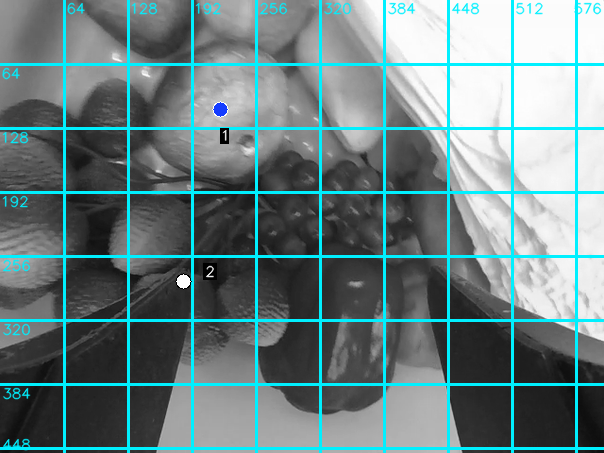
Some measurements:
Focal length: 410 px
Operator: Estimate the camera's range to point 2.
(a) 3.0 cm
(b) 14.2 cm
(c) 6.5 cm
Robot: b
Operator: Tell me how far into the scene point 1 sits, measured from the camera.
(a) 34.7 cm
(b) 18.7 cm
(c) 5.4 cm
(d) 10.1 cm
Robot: b
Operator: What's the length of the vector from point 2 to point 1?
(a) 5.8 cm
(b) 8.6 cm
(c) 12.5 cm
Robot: b
